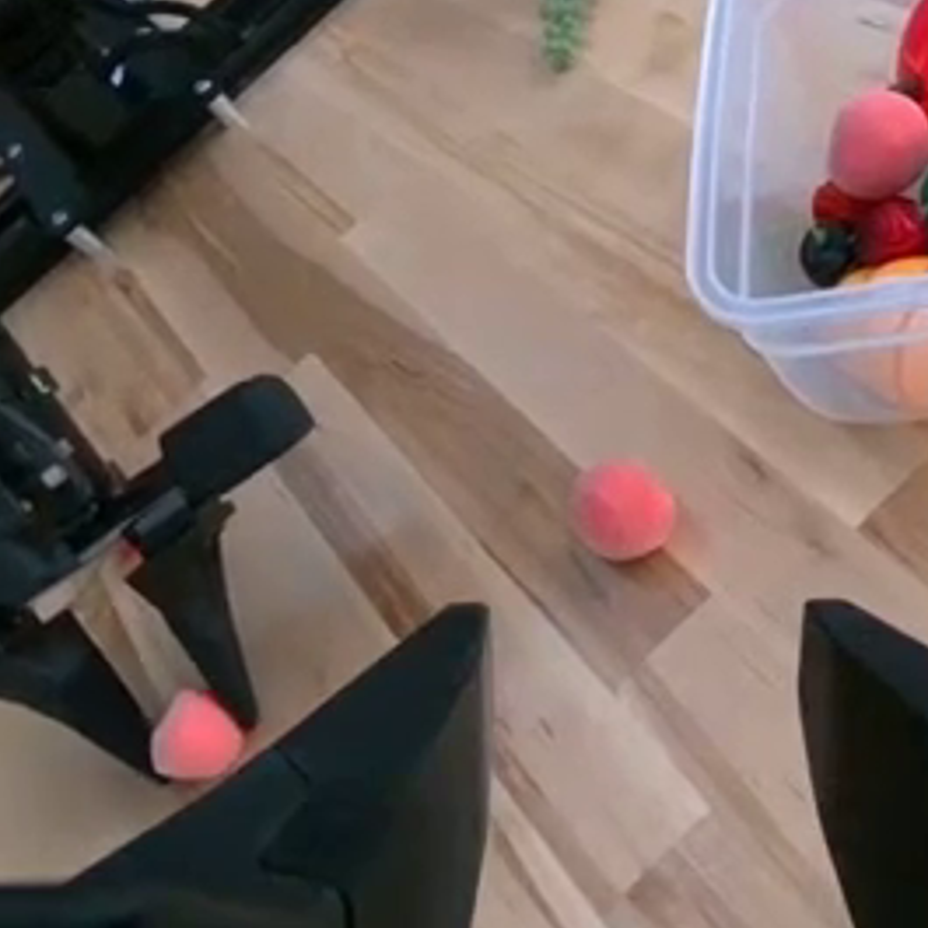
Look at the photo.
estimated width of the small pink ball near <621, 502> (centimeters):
3
